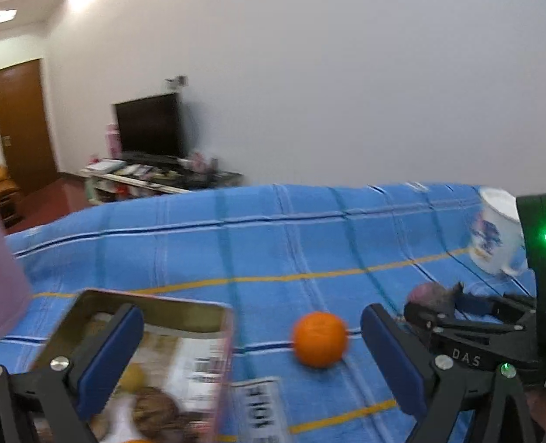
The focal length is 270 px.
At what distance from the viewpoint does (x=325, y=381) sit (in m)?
0.179

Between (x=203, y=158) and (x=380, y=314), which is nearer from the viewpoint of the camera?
(x=380, y=314)

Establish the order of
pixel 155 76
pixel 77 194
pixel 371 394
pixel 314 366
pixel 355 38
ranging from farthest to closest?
pixel 77 194 > pixel 155 76 > pixel 355 38 > pixel 314 366 > pixel 371 394

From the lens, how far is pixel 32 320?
0.646 ft

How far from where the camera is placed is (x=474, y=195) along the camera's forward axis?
38.7cm

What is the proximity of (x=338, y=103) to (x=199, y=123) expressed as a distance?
2.954ft

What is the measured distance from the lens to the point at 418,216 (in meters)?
0.347

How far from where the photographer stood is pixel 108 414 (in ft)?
0.428

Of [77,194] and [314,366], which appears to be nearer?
[314,366]

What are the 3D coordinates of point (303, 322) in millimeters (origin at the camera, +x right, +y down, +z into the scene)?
(25, 79, 199)

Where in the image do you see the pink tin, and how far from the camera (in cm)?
(154, 303), 19.6 cm

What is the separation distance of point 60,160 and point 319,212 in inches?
170.57

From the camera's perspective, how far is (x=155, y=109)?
1.550 meters

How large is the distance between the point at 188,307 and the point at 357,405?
154 millimetres

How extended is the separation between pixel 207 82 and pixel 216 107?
0.178 m

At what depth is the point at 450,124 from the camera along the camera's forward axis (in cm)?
95.6

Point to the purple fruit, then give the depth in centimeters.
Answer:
(427, 295), 19.0 centimeters

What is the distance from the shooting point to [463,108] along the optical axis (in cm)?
88.9

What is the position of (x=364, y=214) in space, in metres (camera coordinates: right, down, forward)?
(0.121, -0.009, 0.340)

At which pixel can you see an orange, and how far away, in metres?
[319,339], 0.185 metres
